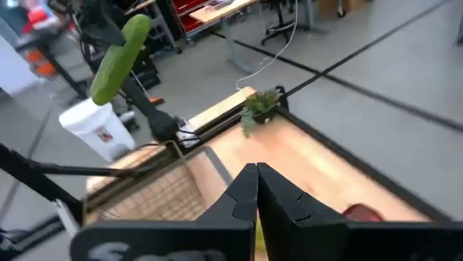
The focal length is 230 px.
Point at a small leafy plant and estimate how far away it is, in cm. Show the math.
Position in the image: (261, 101)
Edge pixels: (242, 126), (270, 90)
Size in pixels = sqrt((270 - 242)^2 + (126 - 90)^2) = 46 px
Physical size ≈ 15.0 cm
Depth = focal length * physical size / size in pixels = 230 * 15.0 / 46 = 75.0 cm
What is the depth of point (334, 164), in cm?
58.8
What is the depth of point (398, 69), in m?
2.040
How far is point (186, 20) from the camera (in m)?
4.050
